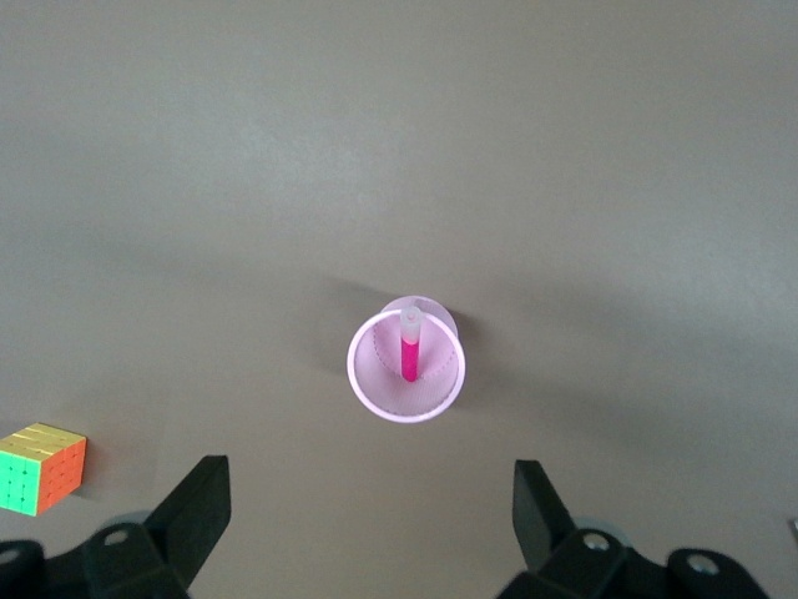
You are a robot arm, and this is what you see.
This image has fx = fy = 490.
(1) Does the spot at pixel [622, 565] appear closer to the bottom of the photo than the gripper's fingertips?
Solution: yes
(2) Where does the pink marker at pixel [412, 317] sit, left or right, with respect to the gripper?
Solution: right
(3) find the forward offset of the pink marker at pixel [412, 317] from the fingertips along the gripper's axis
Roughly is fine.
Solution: roughly 0.19 meters
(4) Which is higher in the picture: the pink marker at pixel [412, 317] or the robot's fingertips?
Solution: the pink marker at pixel [412, 317]
